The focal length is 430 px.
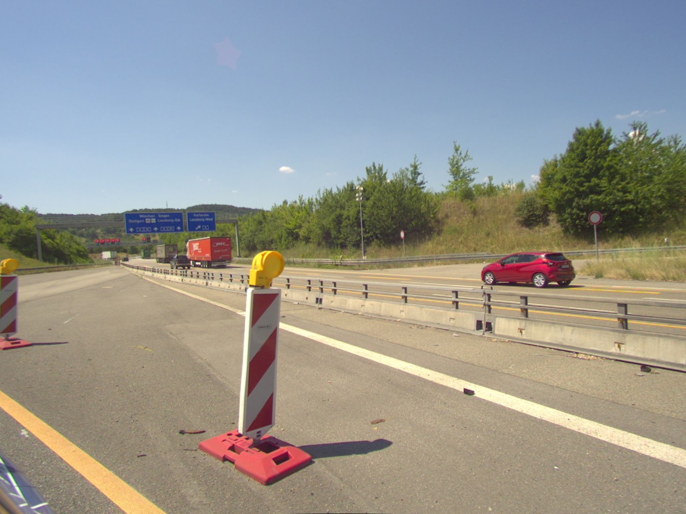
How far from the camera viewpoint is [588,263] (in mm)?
15535

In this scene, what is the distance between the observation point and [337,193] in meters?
57.1

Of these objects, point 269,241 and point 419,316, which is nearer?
point 419,316

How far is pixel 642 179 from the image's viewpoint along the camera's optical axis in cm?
3434

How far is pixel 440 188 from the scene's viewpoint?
187 feet

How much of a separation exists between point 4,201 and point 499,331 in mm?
92427

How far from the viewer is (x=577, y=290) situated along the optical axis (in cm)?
1567

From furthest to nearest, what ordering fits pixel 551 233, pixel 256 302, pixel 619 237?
pixel 551 233, pixel 619 237, pixel 256 302

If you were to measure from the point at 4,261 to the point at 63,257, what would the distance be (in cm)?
1327

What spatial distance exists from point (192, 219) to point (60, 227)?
20002 millimetres

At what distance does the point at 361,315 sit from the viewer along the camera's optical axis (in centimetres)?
1088

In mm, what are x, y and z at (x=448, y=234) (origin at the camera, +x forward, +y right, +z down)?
(44070, 10910, -2278)

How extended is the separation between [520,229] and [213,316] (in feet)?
120

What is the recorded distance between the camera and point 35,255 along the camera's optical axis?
68922mm

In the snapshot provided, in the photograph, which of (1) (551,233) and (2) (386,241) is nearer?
(1) (551,233)

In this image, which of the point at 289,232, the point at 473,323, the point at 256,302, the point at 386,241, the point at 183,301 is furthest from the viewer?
the point at 289,232

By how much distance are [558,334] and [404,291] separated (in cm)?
1297

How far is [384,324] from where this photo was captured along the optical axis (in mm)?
9762

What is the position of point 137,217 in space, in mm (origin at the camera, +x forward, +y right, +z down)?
(72645, -34786, -6504)

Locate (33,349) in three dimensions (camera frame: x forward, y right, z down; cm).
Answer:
(775, -560, 163)

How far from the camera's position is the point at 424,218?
45341 millimetres

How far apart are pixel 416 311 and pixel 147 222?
241 ft

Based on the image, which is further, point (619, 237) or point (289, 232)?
point (289, 232)
